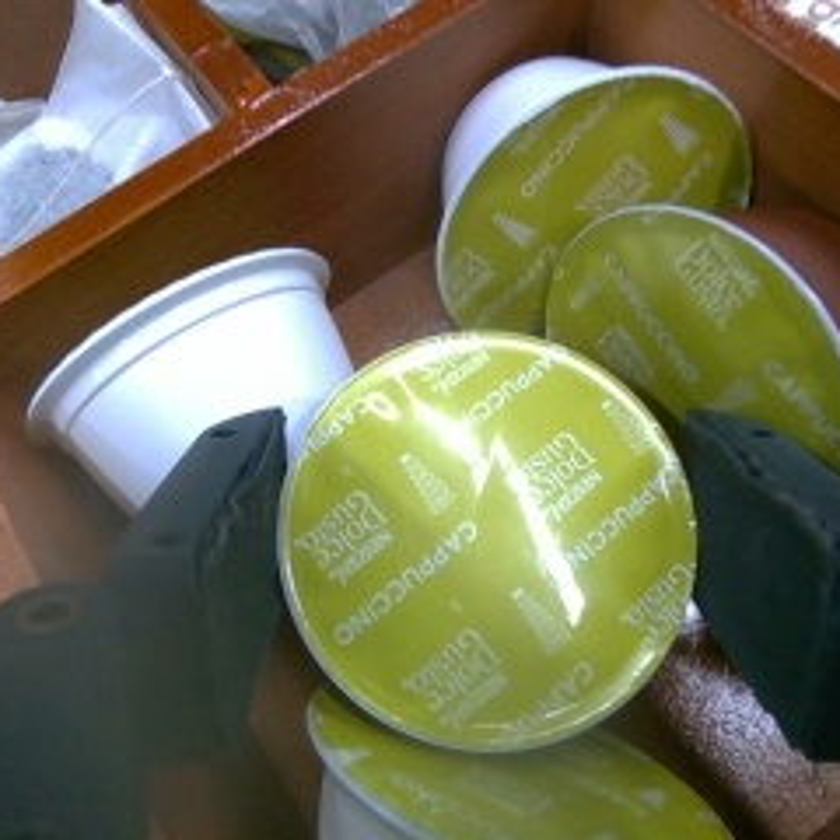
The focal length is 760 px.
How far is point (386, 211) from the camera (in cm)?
14.3
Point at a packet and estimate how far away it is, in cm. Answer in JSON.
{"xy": [127, 110], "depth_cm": 12.9}
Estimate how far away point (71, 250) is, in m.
0.109
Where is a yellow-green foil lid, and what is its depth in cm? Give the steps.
Pixel: (488, 540)
Endpoints: (488, 334), (488, 750)
Apparent size = 750 - 334 = 416 px
Real size ≈ 4.5 cm
Distance from the camera = focal length * real size / apparent size = 760 * 4.5 / 416 = 8.2 cm
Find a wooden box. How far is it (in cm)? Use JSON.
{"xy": [309, 173], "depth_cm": 12.4}
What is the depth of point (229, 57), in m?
0.119
